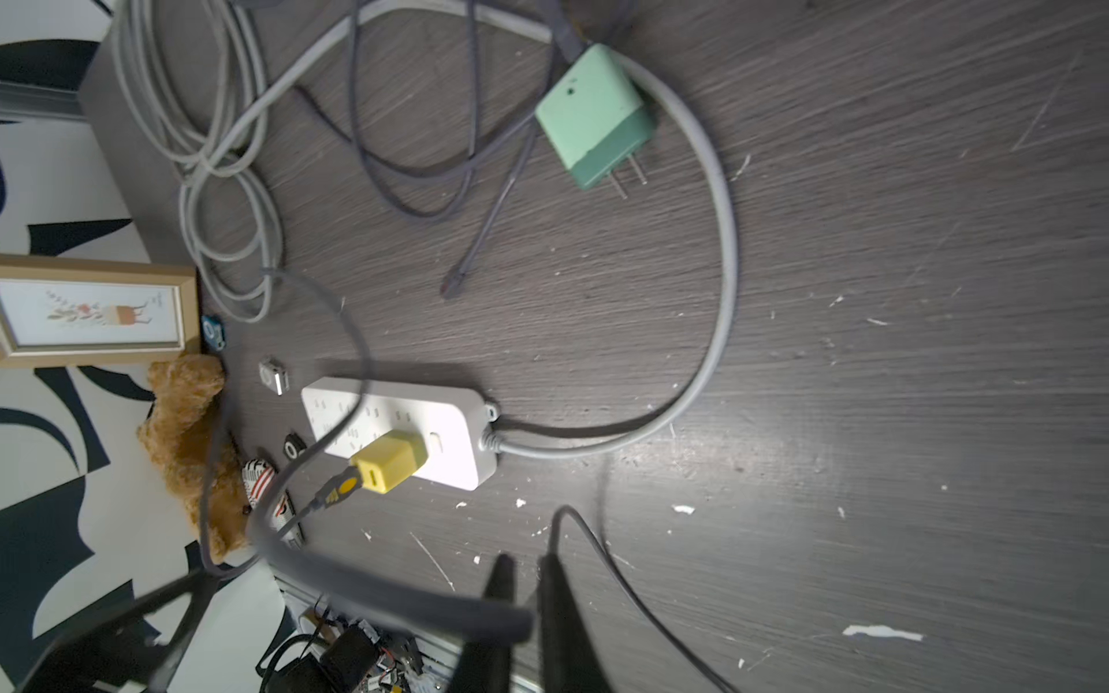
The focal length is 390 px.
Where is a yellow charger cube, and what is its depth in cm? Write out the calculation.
Pixel: (394, 455)
Edges: (376, 439), (404, 479)
Apparent size = sqrt((404 - 376)^2 + (479 - 439)^2) = 49 px
Actual size: about 4.1 cm
Depth = focal length * actual size / apparent size = 390 * 4.1 / 49 = 32.6 cm
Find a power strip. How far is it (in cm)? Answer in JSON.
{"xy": [448, 414], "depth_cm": 29.8}
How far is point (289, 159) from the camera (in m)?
0.349
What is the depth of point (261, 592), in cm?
73.5
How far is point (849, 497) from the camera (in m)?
0.204
